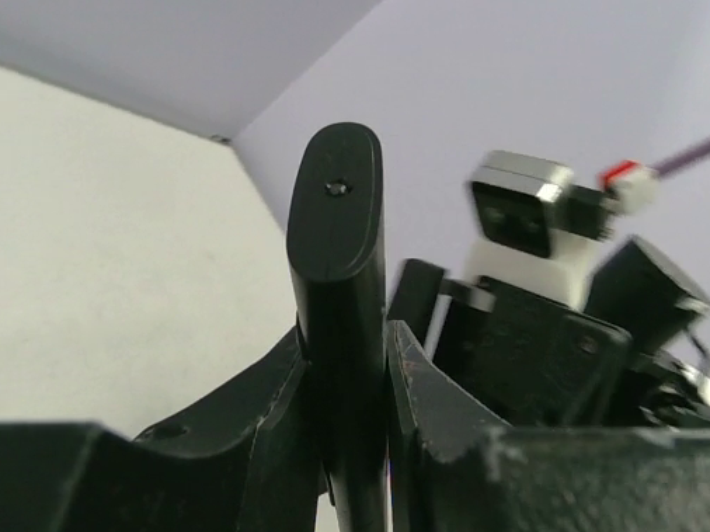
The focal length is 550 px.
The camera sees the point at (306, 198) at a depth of 86 millimetres.
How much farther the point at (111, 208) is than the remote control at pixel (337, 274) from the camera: 538 millimetres.
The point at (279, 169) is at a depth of 1002 millimetres.
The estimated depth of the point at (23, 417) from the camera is 393 millimetres.
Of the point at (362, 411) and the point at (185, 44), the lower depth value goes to the point at (362, 411).
